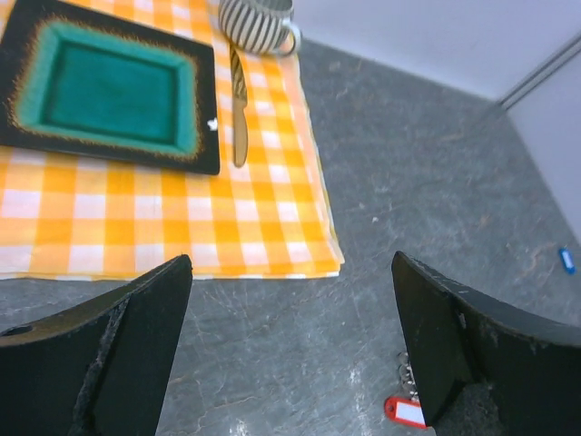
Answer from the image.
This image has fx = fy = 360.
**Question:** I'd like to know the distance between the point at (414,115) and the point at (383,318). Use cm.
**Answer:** I'd say 40.0 centimeters.

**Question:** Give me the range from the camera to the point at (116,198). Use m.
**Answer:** It's roughly 0.332 meters from the lens.

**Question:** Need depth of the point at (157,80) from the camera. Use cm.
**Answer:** The point at (157,80) sits about 40.8 centimeters away.

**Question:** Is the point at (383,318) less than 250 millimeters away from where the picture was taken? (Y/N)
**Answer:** N

